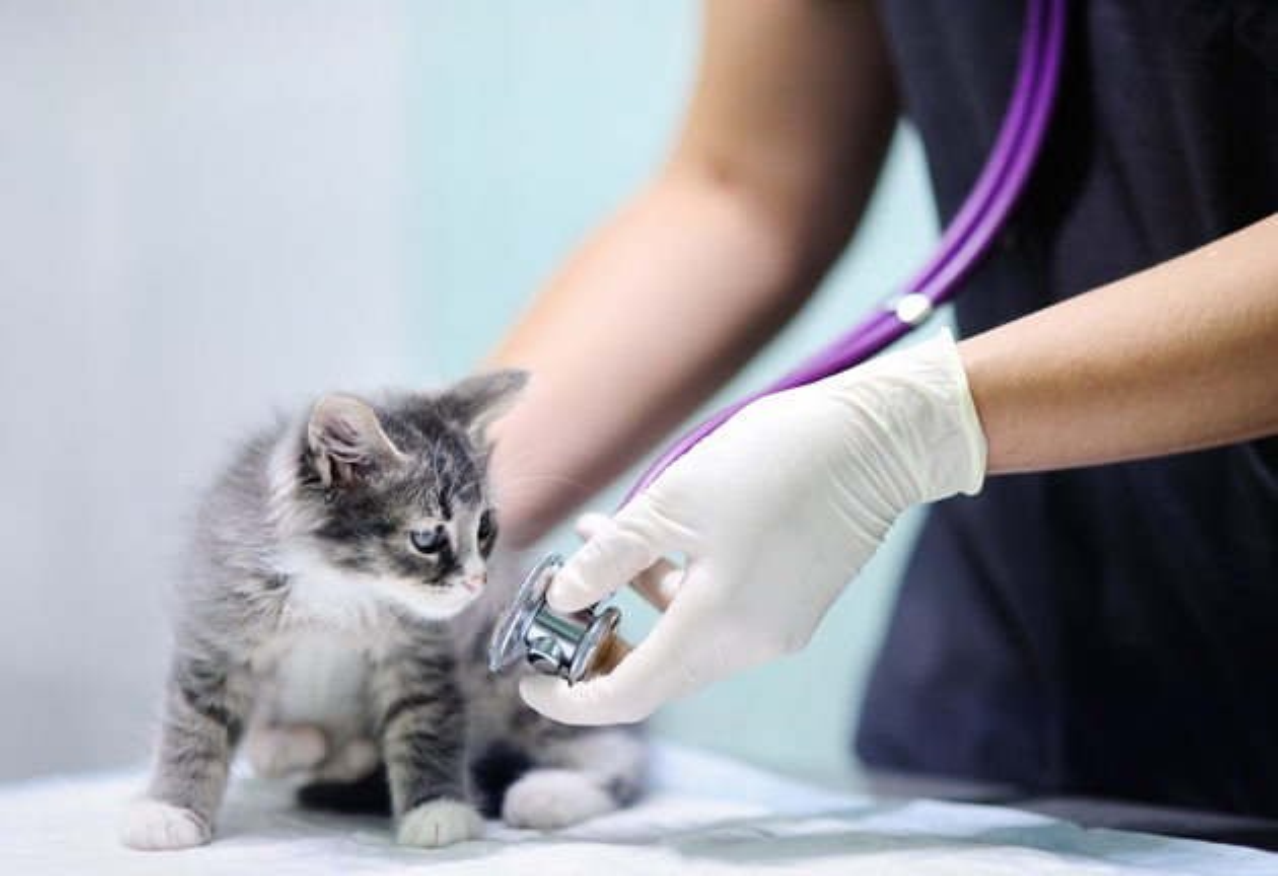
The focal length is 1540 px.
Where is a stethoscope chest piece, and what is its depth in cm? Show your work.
Location: (554, 631)
Opposite edges: (502, 613), (619, 658)
Apparent size = sqrt((619 - 502)**2 + (658 - 613)**2) = 125 px
Real size ~ 4.0 cm
Depth = focal length * real size / apparent size = 1540 * 4.0 / 125 = 49.3 cm
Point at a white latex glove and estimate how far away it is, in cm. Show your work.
Location: (767, 526)
Opposite edges: (536, 708), (962, 372)
Apparent size = sqrt((962 - 536)**2 + (708 - 372)**2) = 543 px
Real size ~ 17.2 cm
Depth = focal length * real size / apparent size = 1540 * 17.2 / 543 = 48.8 cm
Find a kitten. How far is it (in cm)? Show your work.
Location: (364, 635)
Opposite edges: (315, 404), (416, 842)
Apparent size = sqrt((416 - 315)**2 + (842 - 404)**2) = 449 px
Real size ~ 15.8 cm
Depth = focal length * real size / apparent size = 1540 * 15.8 / 449 = 54.2 cm
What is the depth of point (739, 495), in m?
0.482
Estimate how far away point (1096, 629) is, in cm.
67.8
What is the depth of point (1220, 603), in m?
0.625
